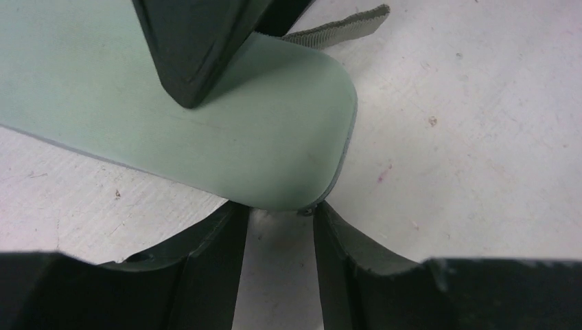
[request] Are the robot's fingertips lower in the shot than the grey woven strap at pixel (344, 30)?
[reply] Yes
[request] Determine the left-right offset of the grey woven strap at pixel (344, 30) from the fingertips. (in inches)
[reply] Right 1.4 in
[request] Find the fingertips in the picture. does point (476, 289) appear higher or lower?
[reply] Lower
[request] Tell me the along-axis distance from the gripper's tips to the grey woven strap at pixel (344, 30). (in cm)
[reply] Around 8.6 cm
